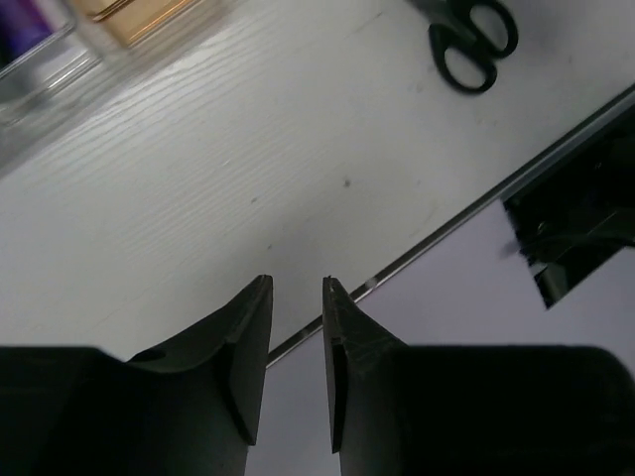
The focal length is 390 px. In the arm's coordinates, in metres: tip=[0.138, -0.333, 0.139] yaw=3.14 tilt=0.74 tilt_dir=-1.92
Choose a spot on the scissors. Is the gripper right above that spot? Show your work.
Scissors: at (454, 30)
Going straight down, the gripper lands at: (250, 231)
Offset right in the picture ≈ 0.146 m
Offset up in the picture ≈ 0.137 m
Picture right, in the arm's axes = (cos(yaw), sin(yaw)) = (cos(3.14), sin(3.14)) = (-1.000, 0.002)
Picture up, in the arm's axes = (-sin(yaw), cos(yaw)) = (-0.002, -1.000)
Move = offset right × picture right + offset up × picture up = 0.146 × (-1.000, 0.002) + 0.137 × (-0.002, -1.000) = (-0.146, -0.137) m
New position = tip + move = (0.138, -0.333) + (-0.146, -0.137) = (-0.008, -0.470) m
Length of the move = √((-0.146)² + (-0.137)²) = 0.200 m
Lined up (within 0.02 m)? 0.200 ≥ 0.02, so no
